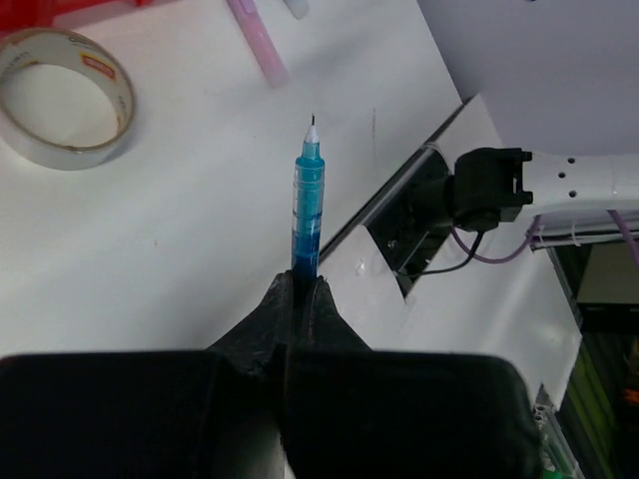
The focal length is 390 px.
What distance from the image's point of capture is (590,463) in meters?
2.946

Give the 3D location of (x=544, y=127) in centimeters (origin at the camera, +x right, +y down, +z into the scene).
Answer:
(38.0, -19.5, 65.5)

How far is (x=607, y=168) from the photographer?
1.266 ft

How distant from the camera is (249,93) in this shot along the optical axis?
39.4 cm

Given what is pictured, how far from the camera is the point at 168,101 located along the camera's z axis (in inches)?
13.42

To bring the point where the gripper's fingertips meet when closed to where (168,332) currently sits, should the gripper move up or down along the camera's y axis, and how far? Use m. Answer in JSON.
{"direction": "down", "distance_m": 0.057}

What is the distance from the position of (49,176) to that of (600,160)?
492 mm

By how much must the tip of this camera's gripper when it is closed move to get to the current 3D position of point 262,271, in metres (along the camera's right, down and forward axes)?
(-0.050, 0.012, 0.234)

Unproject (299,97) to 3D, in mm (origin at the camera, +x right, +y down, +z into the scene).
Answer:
(-23, -162, 435)

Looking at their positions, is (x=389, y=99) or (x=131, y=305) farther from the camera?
(x=389, y=99)

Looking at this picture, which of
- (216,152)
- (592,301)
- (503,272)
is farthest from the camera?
(592,301)

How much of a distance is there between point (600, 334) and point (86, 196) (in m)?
4.113

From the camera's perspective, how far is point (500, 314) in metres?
0.670

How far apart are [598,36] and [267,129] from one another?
0.495m

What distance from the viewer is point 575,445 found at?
9.234 ft

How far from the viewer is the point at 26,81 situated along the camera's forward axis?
0.906 feet

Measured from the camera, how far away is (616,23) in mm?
524

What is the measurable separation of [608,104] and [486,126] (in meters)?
0.174

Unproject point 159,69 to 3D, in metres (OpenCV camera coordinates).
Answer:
(-0.140, -0.151, 0.339)

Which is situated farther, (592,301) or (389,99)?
(592,301)

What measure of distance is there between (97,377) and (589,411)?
3.926 meters

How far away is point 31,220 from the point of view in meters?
0.271

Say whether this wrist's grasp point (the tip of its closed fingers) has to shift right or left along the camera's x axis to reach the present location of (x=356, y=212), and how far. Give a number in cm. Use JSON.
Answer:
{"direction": "right", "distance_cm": 5.1}

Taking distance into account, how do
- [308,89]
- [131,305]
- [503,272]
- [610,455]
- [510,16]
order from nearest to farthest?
[131,305] → [308,89] → [510,16] → [503,272] → [610,455]

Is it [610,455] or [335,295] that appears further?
[610,455]

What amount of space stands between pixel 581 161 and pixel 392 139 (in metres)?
0.223

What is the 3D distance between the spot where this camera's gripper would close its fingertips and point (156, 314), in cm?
21.4
